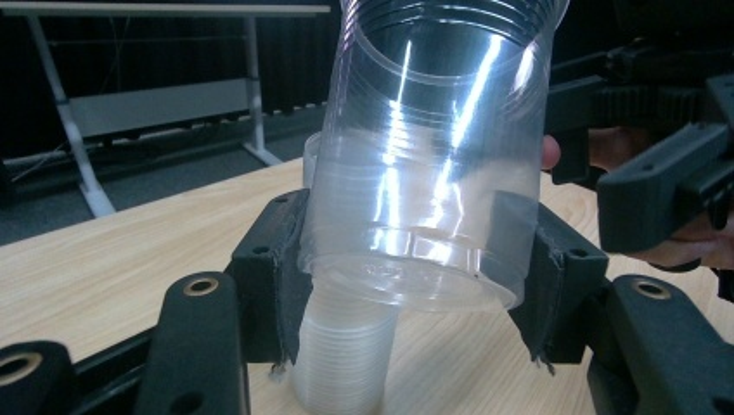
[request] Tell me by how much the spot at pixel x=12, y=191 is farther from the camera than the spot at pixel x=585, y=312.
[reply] Approx. 139.4 cm
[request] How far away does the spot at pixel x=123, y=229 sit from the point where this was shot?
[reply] Approx. 40.8 cm
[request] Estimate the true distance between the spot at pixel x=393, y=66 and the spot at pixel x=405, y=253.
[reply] Approx. 3.9 cm
